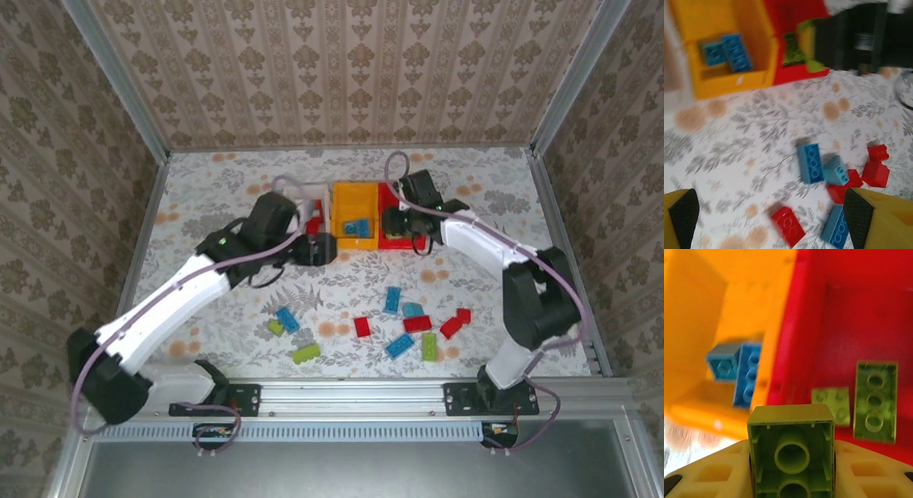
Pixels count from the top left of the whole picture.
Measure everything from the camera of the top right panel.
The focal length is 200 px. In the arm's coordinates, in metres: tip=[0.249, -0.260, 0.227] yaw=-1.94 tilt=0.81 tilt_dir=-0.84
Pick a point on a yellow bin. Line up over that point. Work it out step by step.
Yellow bin: pixel (755, 36)
Spot straight below the gripper: (703, 184)
Gap right in the picture ≈ 0.056 m
Gap up in the picture ≈ 0.216 m
Picture right, in the arm's axes = (cos(yaw), sin(yaw)) = (cos(-1.94), sin(-1.94)) = (-0.361, -0.933)
Picture up, in the arm's axes = (-sin(yaw), cos(yaw)) = (0.933, -0.361)
Move = gap right * picture right + gap up * picture up = 0.056 * (-0.361, -0.933) + 0.216 * (0.933, -0.361) = (0.181, -0.130) m
Target = tip + move = (0.249, -0.260) + (0.181, -0.130) = (0.430, -0.390) m
Distance to move = sqrt(0.181^2 + (-0.130)^2) = 0.223 m
Lined up before moving (within 0.02 m)? 0.223 >= 0.02, so no
